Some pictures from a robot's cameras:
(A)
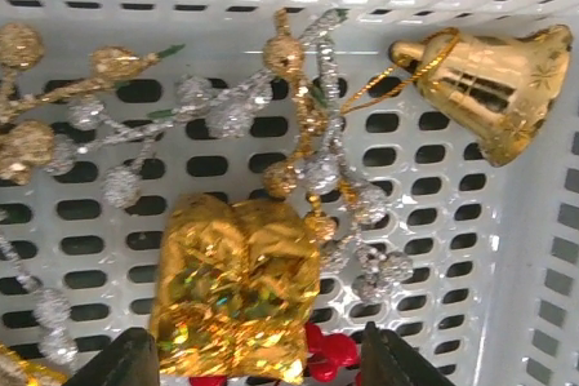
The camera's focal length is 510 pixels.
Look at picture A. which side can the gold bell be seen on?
right

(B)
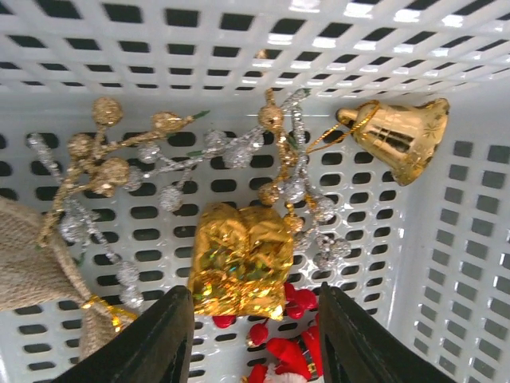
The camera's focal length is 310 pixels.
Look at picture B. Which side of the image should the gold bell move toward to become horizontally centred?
left

